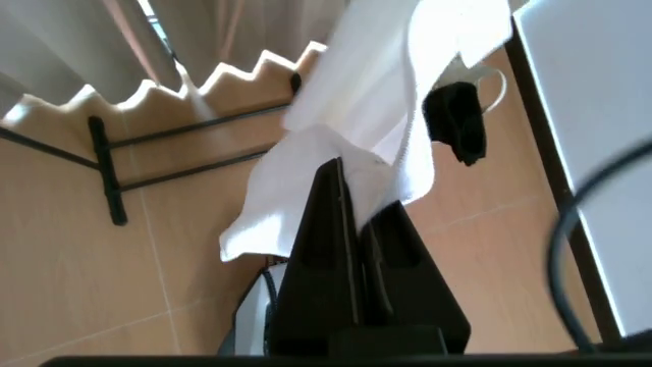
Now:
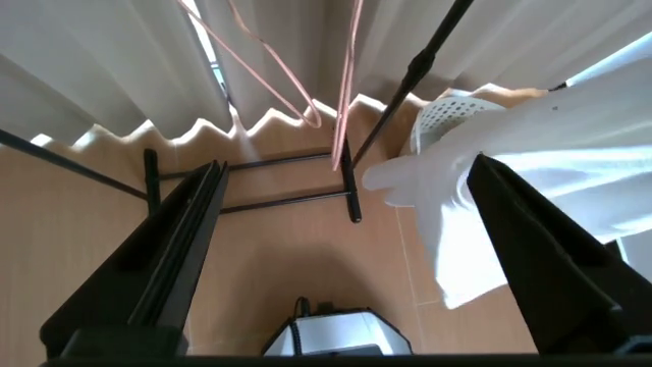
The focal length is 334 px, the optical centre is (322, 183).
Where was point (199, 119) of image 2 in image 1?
[144, 81]
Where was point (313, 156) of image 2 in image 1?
[271, 109]
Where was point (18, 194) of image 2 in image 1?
out of view
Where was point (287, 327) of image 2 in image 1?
[260, 277]
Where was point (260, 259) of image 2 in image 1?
[228, 218]
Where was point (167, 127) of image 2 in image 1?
[110, 92]
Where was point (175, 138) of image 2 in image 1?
[121, 102]
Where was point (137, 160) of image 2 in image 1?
[81, 129]
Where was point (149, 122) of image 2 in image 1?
[89, 88]
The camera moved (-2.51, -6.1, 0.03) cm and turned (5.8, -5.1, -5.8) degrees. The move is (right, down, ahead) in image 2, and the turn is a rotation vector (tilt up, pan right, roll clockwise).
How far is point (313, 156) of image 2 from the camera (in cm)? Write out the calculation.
Same point in image 1: (271, 109)
Lens distortion: small
Without the rotation = (271, 109) rotated by (-5.8, 5.1, 5.8) degrees = (308, 141)
Disparity in y = 141 − 156 = -15 px
Pixels from centre = 141 − 183 = -42 px
Depth = (focal length × move down − pixels from centre × move ahead) / disparity = (334 × (-6.1) − (-42) × 0.03) / (-15) = (-2037.4 − (-1.26)) / (-15) = -2036.14 / (-15) = 135.7 cm
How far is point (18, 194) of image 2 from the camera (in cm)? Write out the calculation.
Same point in image 1: out of view, so can't triangulate
Estimated depth ≈ 124.2 cm
